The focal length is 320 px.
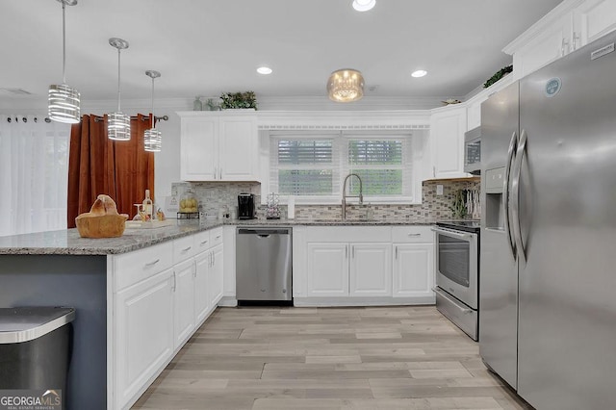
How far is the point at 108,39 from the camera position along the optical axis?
2.62 metres

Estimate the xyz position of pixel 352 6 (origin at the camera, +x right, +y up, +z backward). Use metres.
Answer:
(0.31, 1.36, -2.18)

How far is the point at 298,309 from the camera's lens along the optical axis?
339cm

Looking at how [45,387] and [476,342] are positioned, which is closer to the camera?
[45,387]

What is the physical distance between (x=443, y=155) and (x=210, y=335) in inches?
120

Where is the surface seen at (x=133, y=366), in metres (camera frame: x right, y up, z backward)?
(-0.91, -0.84, -1.66)

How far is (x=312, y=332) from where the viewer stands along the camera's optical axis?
278 cm

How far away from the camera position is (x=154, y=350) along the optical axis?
6.18ft

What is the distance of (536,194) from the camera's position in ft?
5.16

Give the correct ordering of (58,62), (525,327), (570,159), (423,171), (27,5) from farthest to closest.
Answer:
(423,171)
(58,62)
(27,5)
(525,327)
(570,159)

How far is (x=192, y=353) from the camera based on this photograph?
2377 mm

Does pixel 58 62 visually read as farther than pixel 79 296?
Yes

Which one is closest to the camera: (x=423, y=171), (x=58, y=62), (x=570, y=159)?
(x=570, y=159)

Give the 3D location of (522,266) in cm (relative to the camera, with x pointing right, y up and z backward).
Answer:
(115, -33, -170)

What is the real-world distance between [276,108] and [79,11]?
2203 mm

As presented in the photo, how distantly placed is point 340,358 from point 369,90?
2965 millimetres

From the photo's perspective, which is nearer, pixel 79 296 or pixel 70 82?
pixel 79 296

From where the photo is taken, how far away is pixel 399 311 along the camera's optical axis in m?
3.30

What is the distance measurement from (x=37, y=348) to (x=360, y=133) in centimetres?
367

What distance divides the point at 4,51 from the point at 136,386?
3173mm

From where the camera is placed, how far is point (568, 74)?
4.63 feet

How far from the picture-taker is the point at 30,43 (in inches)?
106

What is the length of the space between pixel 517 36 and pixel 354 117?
5.62 feet
